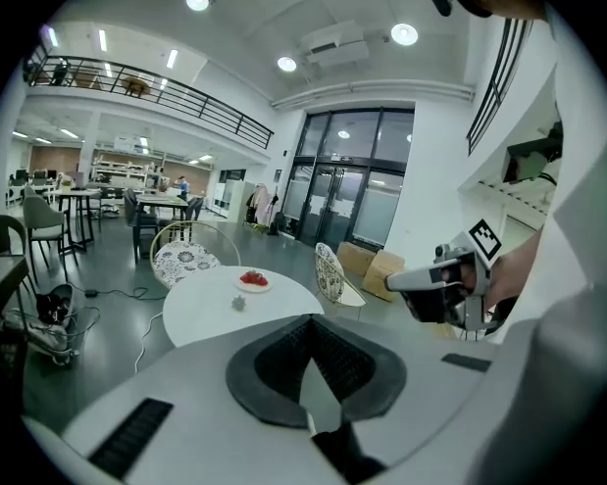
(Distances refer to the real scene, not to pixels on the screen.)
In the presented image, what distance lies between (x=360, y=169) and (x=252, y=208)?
3.406 meters

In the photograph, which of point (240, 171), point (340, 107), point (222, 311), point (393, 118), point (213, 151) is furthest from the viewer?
point (240, 171)

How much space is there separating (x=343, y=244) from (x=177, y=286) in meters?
3.189

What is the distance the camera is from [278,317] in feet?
1.342

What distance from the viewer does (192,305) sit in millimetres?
343

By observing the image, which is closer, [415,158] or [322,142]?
[415,158]

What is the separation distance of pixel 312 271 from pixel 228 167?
582.9 cm

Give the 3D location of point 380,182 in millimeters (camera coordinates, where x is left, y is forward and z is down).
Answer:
(-1929, 3303, -1504)

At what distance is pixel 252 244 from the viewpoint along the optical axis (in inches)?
131.83

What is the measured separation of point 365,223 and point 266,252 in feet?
8.201

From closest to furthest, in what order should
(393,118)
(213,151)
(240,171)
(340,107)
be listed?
(393,118) < (340,107) < (213,151) < (240,171)

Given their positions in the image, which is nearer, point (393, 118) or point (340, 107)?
point (393, 118)

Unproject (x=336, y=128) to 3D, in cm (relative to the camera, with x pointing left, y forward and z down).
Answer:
(-98.6, 377.7, -344.7)

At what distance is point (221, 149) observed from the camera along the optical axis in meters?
3.918

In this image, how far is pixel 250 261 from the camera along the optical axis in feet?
8.325

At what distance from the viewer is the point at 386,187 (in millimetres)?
3232

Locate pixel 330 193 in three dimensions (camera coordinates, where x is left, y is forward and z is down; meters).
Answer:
(-0.773, 4.041, -1.393)

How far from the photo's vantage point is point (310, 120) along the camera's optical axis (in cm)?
421.5

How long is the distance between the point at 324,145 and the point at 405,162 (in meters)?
2.395

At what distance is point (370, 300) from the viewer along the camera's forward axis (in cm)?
208.9

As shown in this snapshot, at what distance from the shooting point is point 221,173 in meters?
5.930

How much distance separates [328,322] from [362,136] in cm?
471.8

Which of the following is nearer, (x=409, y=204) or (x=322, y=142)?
(x=409, y=204)
